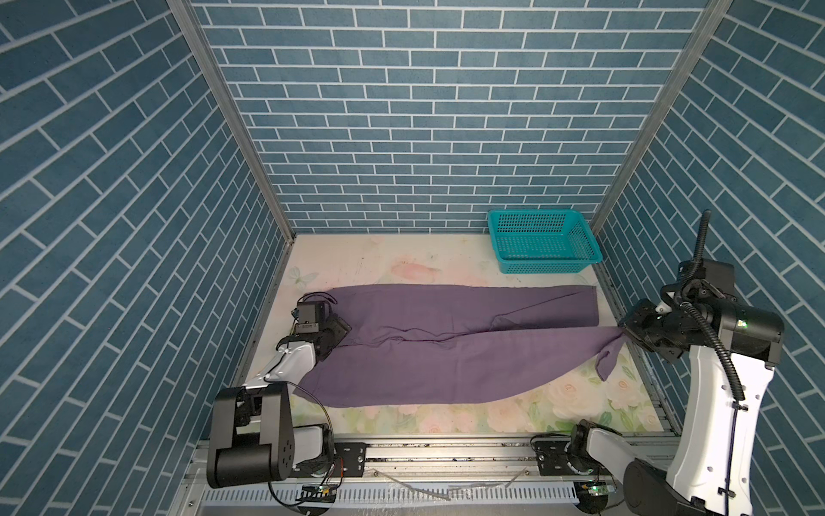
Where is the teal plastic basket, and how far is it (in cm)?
(556, 241), 121.8 cm
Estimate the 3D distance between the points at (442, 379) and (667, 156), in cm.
88.5
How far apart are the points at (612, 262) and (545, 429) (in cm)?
66.3
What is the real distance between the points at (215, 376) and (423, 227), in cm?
81.3
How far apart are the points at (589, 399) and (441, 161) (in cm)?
81.9
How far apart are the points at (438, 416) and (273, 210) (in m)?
0.898
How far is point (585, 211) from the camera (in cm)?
118.0
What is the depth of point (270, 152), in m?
0.996
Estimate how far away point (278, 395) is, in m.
0.442
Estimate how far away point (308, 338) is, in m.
0.655
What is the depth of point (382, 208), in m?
1.181
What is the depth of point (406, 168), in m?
1.044
